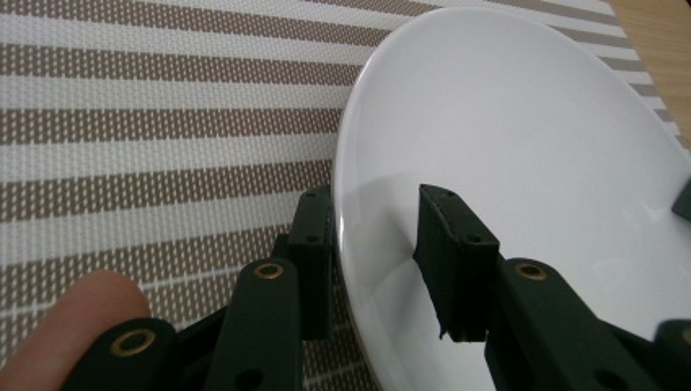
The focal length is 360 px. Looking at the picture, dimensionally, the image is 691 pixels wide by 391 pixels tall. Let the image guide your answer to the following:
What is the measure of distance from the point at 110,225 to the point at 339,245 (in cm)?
7.0

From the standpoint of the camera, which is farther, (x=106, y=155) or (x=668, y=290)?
(x=668, y=290)

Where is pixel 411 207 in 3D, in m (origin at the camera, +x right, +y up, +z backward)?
(0.022, -0.004, -0.118)

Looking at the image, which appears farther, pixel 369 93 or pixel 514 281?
pixel 369 93

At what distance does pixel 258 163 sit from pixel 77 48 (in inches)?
2.71

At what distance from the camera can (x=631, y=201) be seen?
17.6 cm

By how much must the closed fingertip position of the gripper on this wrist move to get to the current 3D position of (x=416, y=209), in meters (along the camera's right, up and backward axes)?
(0.014, 0.003, -0.006)

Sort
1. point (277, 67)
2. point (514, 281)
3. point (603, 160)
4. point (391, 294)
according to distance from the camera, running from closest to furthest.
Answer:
point (514, 281) → point (391, 294) → point (277, 67) → point (603, 160)

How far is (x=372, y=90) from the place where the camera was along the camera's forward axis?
0.10 meters

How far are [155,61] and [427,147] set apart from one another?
104 mm

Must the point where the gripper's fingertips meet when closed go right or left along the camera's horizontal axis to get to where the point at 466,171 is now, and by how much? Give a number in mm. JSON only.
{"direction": "right", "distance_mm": 42}

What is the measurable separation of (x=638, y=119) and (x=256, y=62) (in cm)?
19.0

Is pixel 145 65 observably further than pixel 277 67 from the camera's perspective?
No

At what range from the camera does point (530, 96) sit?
17.2 cm

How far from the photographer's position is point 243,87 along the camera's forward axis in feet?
0.44

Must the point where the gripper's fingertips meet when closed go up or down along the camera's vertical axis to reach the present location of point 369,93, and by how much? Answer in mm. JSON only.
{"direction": "up", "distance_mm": 37}

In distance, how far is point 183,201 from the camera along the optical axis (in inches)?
4.44

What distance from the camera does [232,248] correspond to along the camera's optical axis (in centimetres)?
11.4

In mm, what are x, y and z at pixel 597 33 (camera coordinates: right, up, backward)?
(197, 127, -274)

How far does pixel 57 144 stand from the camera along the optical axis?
104 millimetres

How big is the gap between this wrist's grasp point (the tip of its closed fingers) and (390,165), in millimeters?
18

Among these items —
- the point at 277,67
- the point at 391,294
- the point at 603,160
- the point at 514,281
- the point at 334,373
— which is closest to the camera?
the point at 514,281

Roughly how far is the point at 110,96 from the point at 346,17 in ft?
0.36

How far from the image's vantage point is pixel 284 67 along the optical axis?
145 mm

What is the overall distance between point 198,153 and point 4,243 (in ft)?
0.18

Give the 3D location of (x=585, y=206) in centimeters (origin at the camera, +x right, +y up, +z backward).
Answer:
(11.8, -0.5, -17.3)

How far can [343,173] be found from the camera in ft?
0.29
